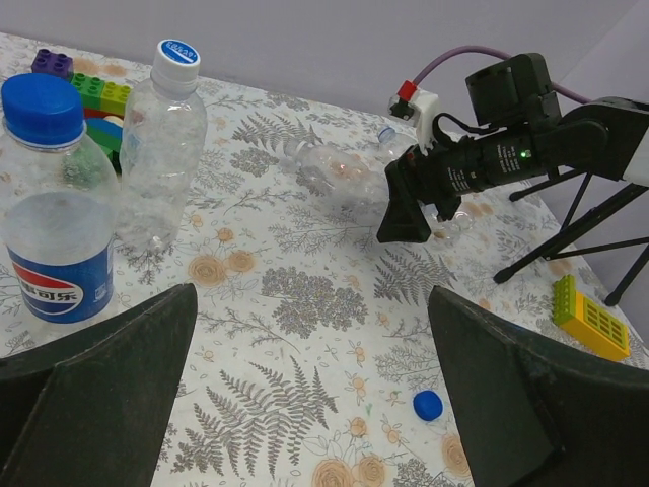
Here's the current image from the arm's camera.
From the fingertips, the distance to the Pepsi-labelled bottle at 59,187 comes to 14 centimetres.
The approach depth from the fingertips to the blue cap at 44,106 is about 7 centimetres.
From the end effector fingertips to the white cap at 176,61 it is 21 centimetres.
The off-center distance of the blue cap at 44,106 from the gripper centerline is 12 centimetres to the left.
